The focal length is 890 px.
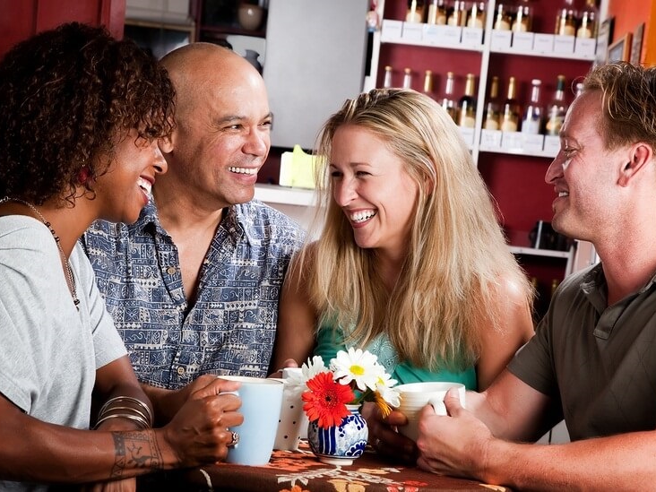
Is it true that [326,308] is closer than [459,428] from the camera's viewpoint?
No

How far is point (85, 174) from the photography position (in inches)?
56.2

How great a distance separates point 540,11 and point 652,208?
5.27 meters

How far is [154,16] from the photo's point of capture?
6624mm

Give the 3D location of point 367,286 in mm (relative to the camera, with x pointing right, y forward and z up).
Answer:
(94, 2107, -95)

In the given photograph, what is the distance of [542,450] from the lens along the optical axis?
54.5 inches

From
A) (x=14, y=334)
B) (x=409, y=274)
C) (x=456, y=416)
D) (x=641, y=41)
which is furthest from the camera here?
(x=641, y=41)

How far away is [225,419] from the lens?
1.32 meters

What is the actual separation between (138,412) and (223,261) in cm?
66

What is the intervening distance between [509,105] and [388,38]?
0.98 m

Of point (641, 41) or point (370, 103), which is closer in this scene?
point (370, 103)

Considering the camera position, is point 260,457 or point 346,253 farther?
point 346,253

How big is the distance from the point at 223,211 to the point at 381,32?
169 inches

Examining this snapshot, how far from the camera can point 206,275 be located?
2.09 meters

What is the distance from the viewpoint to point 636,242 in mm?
1614

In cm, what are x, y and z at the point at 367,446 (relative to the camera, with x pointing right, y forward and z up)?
(7, 164, -37)

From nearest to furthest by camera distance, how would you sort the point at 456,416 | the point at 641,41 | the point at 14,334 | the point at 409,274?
the point at 14,334 → the point at 456,416 → the point at 409,274 → the point at 641,41

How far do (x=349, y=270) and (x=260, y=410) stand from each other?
80cm

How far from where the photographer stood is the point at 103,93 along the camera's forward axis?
1.41 meters

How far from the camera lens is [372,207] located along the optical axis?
2.03 meters

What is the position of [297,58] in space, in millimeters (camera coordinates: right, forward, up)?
(-228, 6593, 1381)

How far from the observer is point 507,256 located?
2.09 meters

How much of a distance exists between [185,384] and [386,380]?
71cm
